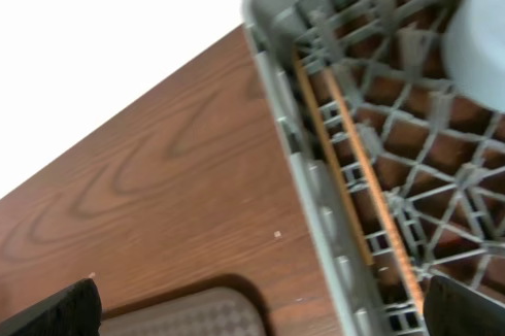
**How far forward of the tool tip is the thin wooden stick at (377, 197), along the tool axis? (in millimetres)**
Approximately 193mm.

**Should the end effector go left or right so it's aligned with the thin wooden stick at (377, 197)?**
Right, no doubt.

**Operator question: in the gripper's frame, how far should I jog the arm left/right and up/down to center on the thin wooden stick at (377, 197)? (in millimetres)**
Go 108mm right and 63mm down.

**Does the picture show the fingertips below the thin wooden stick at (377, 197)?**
Yes.

